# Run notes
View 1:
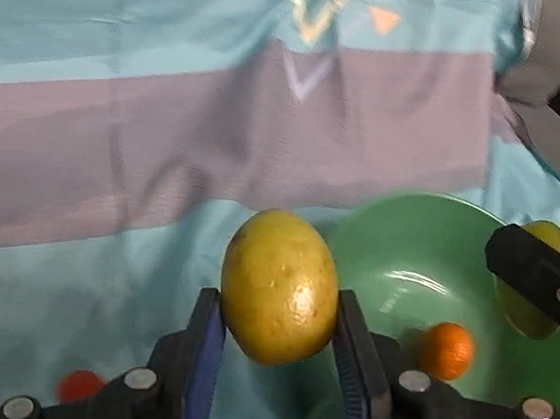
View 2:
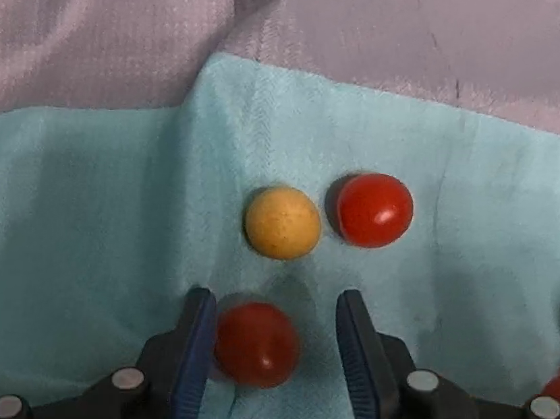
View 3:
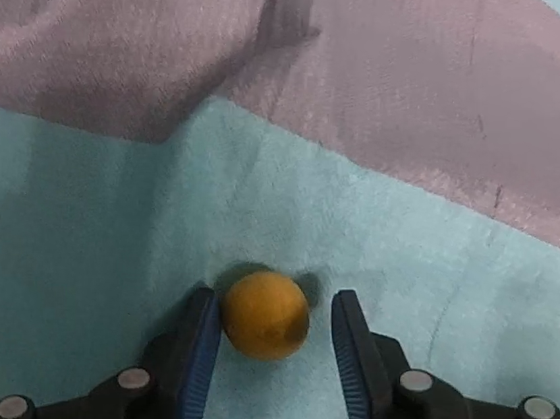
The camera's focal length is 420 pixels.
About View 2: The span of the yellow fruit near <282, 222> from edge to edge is 27 millimetres.
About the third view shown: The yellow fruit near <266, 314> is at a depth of 110 millimetres.
